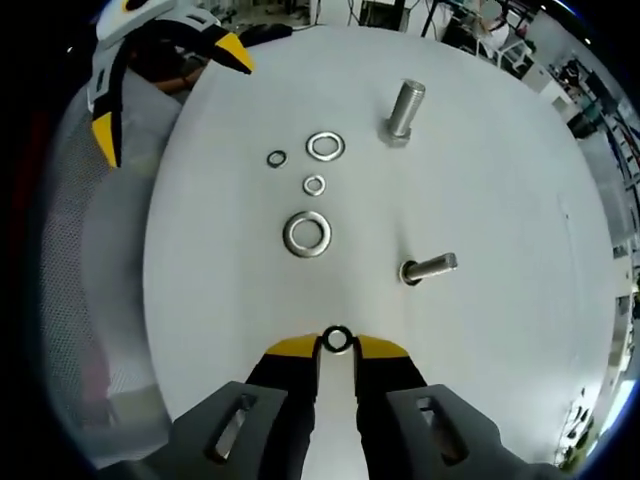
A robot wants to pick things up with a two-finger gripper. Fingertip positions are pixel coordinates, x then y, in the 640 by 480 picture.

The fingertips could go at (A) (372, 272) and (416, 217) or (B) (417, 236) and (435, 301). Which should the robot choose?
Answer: B

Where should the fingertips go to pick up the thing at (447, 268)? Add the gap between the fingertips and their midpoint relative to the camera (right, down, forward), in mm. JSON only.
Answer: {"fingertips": [[386, 274], [459, 264]], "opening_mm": 54, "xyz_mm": [60, 16, 120]}

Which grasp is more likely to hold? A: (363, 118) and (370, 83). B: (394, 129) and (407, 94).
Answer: B

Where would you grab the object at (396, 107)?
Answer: [[381, 102], [425, 122]]

